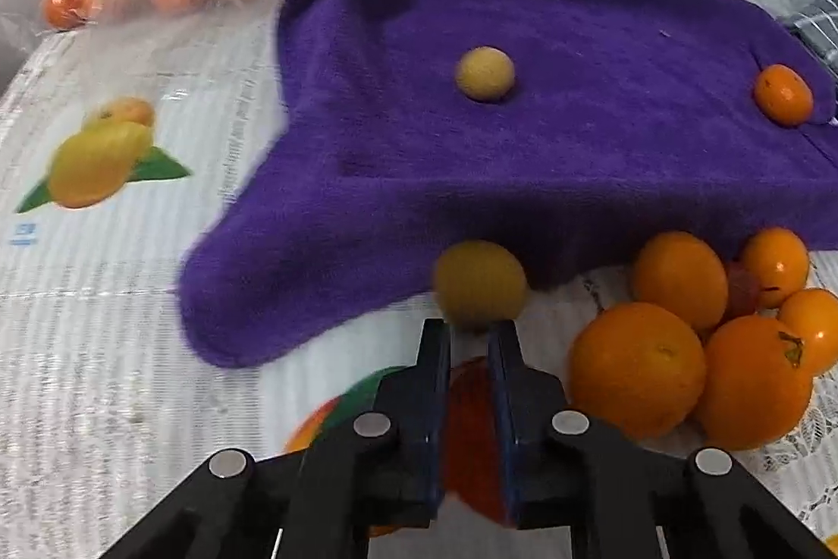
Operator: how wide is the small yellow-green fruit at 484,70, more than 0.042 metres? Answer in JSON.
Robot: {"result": false}
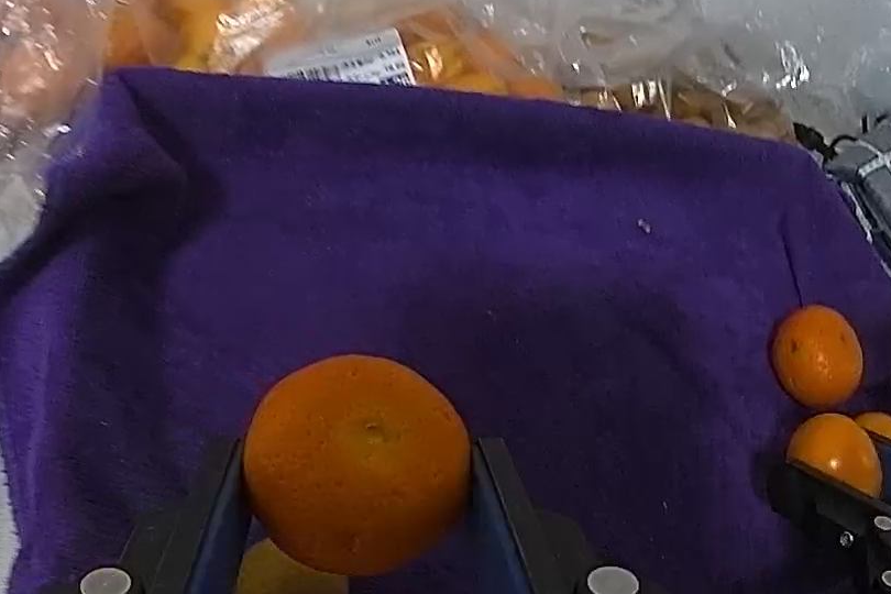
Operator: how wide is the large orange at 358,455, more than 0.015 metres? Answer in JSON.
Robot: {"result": true}
